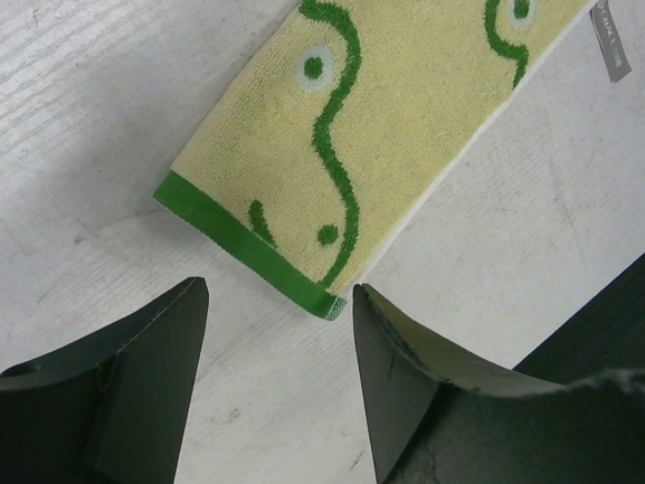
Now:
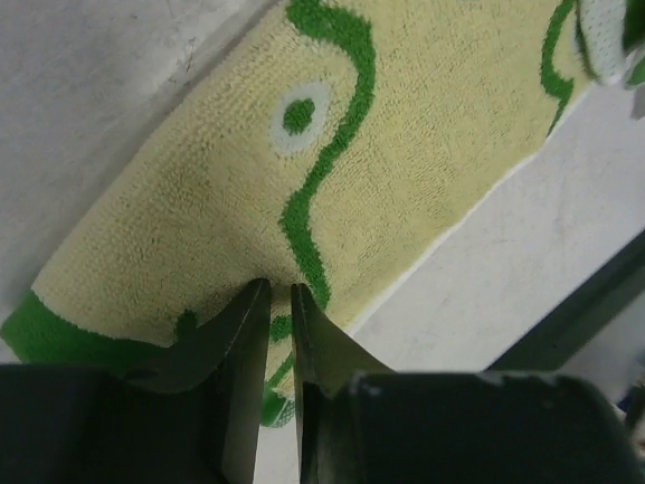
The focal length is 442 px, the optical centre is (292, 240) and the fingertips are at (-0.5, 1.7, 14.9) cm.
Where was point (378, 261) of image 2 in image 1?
[392, 184]
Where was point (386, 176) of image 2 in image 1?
[383, 114]
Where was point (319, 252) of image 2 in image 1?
[346, 171]
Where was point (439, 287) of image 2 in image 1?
[450, 244]
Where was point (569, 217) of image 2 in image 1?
[570, 199]
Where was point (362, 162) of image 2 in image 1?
[363, 102]
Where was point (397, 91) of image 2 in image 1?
[378, 55]
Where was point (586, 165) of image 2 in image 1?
[570, 149]
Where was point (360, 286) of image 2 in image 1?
[382, 205]
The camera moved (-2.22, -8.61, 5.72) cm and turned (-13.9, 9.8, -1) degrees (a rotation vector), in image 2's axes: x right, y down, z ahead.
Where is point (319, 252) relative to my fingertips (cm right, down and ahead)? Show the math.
Same point in image 1: (346, 171)
Lens distortion: small
With the camera's turn undone = (346, 171) rotated by (13.9, -9.8, 1) degrees = (273, 55)
Parallax in y = 55 - 252 = -197 px
Pixels from centre = 55 - 240 = -185 px
Depth = (focal length * move down - pixels from centre * move ahead) / parallax = (442 * (-8.61) - (-185) * 5.72) / (-197) = (-3805.62 - (-1058.2)) / (-197) = -2747.42 / (-197) = 13.9 cm
Right of the camera = (x - centre x) * depth / focal length = (319 - 292) * 13.9 / 442 = 0.8 cm
Down from the camera = (y - centre y) * depth / focal length = (252 - 240) * 13.9 / 442 = 0.4 cm
From the fingertips = (right, down, depth) - fingertips = (0.8, 0.4, 13.9) - (-0.5, 1.7, 14.9) = (1.3, -1.3, -1.0) cm
If I closed now, would that point be between the fingertips? maybe
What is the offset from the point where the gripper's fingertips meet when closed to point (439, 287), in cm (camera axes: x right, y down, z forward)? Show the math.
Same point in image 1: (450, 244)
Lens distortion: small
With the camera's turn undone = (450, 244) rotated by (13.9, -9.8, 1) degrees = (372, 139)
Parallax in y = 139 - 287 = -148 px
Pixels from centre = 139 - 240 = -101 px
Depth = (focal length * move down - pixels from centre * move ahead) / parallax = (442 * (-8.61) - (-101) * 5.72) / (-148) = (-3805.62 - (-577.72)) / (-148) = -3227.9 / (-148) = 21.8 cm
Right of the camera = (x - centre x) * depth / focal length = (439 - 292) * 21.8 / 442 = 7.3 cm
Down from the camera = (y - centre y) * depth / focal length = (287 - 240) * 21.8 / 442 = 2.3 cm
From the fingertips = (right, down, depth) - fingertips = (7.3, 2.3, 21.8) - (-0.5, 1.7, 14.9) = (7.8, 0.6, 6.9) cm
If I closed now, would that point be between the fingertips? no
